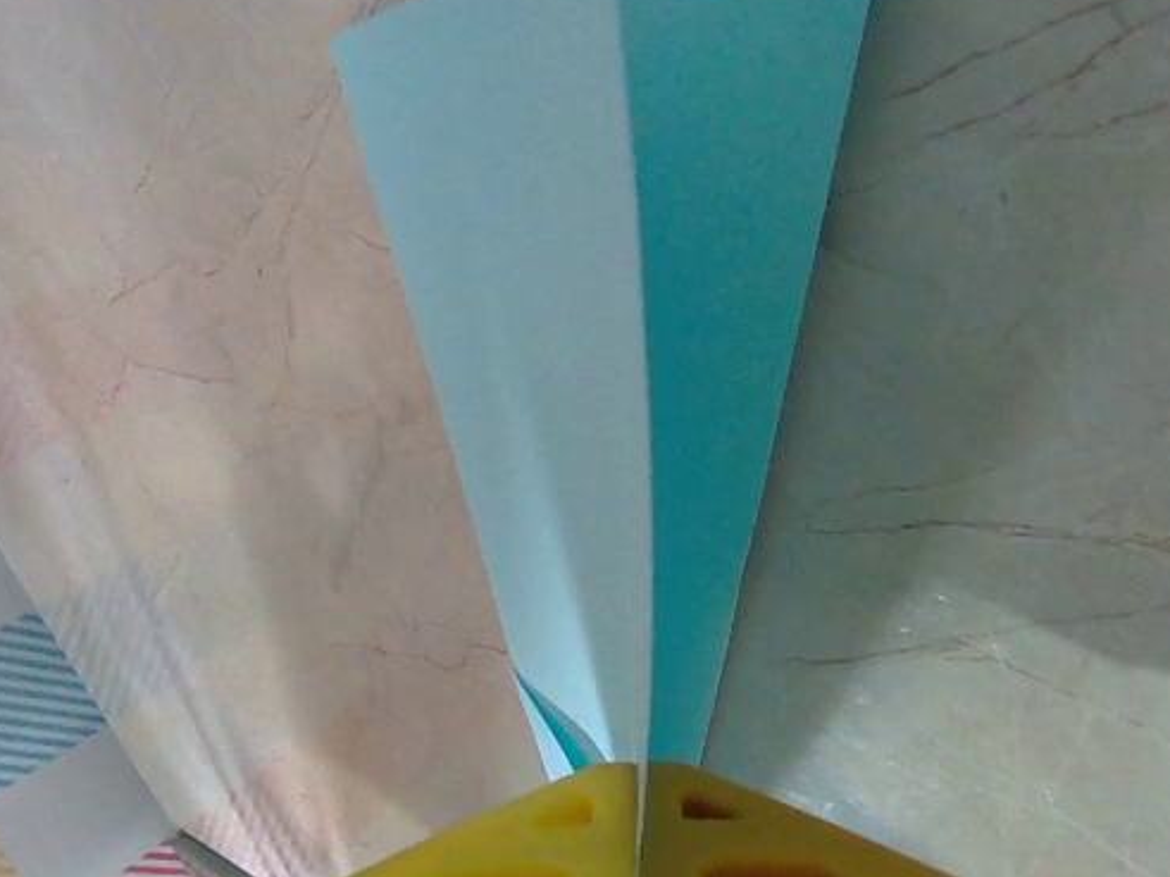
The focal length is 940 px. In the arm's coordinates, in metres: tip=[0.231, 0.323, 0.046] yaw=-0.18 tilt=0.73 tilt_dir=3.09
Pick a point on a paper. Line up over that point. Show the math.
Paper: at (599, 148)
Where the gripper would land: (825, 636)
Gap right in the image ≈ -0.027 m
Gap up in the image ≈ 0.056 m
Image right, in the arm's axes = (cos(yaw), sin(yaw)) = (cos(-0.18), sin(-0.18)) = (0.984, -0.179)
Image up, in the arm's axes = (-sin(yaw), cos(yaw)) = (0.179, 0.984)
Move = gap right · image right + gap up · image up = -0.027 · (0.984, -0.179) + 0.056 · (0.179, 0.984) = (-0.017, 0.060) m
Target = tip + move = (0.231, 0.323) + (-0.017, 0.060) = (0.214, 0.383) m
Length of the move = √((-0.017)² + 0.060²) = 0.062 m
Lined up to begin with (within 0.02 m)? 0.062 ≥ 0.02, so no
